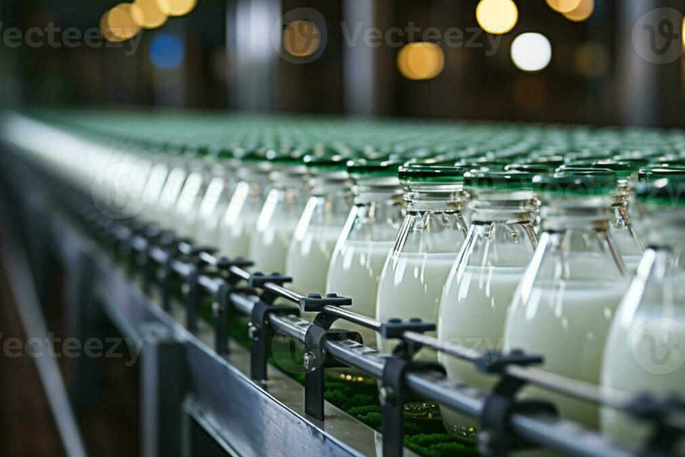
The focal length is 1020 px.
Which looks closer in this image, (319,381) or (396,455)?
(396,455)

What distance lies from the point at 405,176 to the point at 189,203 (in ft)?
3.12

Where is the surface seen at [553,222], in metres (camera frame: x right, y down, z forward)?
(0.15, 0.00, 0.70)

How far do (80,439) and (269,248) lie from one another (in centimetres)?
168

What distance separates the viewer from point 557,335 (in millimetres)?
689

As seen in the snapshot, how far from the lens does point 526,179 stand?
791 mm

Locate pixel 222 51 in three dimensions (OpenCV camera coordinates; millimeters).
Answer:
(-2210, -3252, 18677)

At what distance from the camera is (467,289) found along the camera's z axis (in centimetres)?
80

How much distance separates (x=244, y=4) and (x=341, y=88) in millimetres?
1591

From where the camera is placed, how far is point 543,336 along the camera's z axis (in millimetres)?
692

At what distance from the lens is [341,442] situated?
0.86 meters

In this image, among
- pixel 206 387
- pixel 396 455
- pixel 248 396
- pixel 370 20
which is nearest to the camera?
pixel 396 455

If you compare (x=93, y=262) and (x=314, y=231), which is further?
(x=93, y=262)

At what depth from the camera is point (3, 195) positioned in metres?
9.16

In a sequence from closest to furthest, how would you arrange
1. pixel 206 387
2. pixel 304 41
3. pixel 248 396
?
pixel 248 396
pixel 206 387
pixel 304 41

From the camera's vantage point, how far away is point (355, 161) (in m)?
1.07

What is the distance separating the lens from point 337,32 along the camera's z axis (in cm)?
1268

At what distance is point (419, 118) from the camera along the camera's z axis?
10.6m

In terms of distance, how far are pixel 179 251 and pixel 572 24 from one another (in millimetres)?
6775

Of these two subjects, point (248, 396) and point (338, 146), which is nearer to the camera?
point (248, 396)

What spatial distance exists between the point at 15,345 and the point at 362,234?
3.14m

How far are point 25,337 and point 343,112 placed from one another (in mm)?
8699

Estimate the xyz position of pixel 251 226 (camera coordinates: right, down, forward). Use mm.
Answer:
(-127, -3, 1421)
